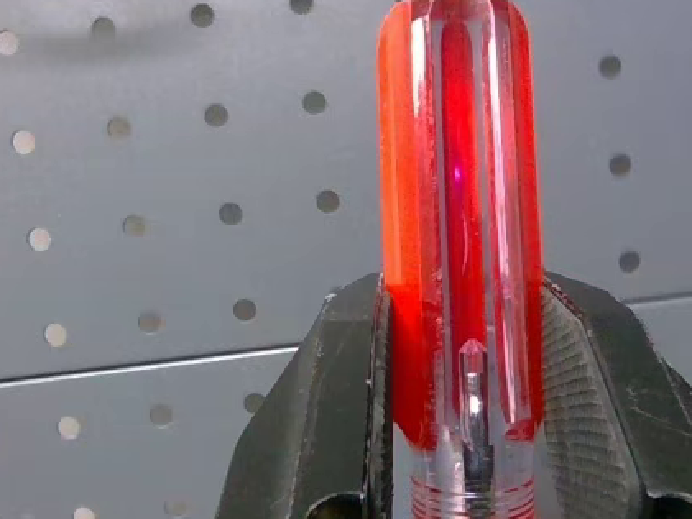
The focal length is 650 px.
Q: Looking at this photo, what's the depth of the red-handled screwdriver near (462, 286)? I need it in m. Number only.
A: 0.088
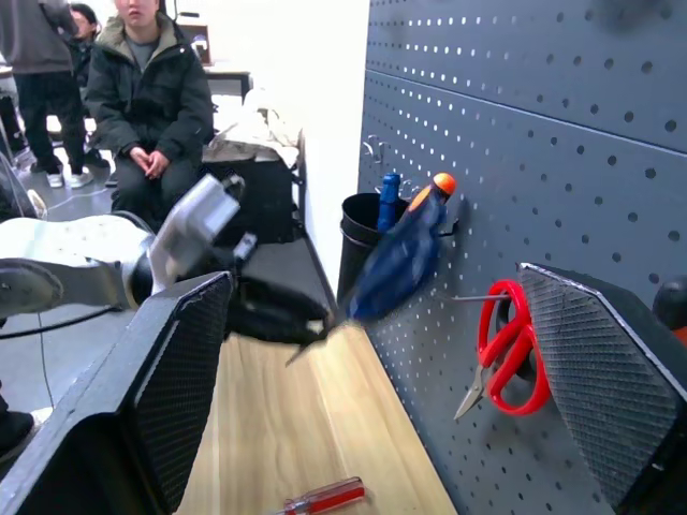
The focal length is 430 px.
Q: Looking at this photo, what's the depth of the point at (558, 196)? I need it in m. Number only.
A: 0.278
